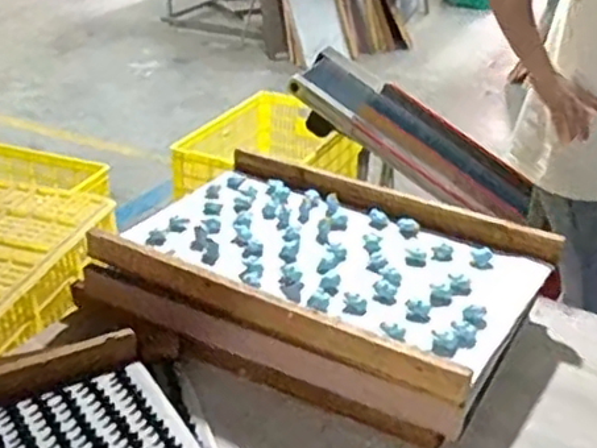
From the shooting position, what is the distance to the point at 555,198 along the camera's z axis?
158.9 cm

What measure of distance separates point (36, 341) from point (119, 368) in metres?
0.179

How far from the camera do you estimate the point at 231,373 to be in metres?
1.058

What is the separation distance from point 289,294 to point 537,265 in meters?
0.364

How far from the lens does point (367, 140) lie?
7.530 feet

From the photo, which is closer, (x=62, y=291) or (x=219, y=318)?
(x=219, y=318)

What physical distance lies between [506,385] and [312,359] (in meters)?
0.265

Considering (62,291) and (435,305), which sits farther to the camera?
(62,291)

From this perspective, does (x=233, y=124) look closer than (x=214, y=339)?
No

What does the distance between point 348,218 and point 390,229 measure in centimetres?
6.9

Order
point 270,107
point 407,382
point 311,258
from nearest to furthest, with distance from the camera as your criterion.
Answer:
point 407,382 → point 311,258 → point 270,107

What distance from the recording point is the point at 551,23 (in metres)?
1.369

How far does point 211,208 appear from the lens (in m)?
1.248

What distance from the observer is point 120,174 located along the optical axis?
2711 mm

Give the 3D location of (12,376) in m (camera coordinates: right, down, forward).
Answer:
(-0.357, 0.190, 0.956)

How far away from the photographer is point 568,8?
1.361m

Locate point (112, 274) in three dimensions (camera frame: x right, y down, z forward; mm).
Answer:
(-271, 74, 1124)

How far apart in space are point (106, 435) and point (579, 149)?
1028 millimetres

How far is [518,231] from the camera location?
119.1 centimetres

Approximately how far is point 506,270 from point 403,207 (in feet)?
0.645

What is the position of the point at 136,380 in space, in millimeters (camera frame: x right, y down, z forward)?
(-206, 199, 984)

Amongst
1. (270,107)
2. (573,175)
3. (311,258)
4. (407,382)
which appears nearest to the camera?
(407,382)

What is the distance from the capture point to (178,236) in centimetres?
118.3
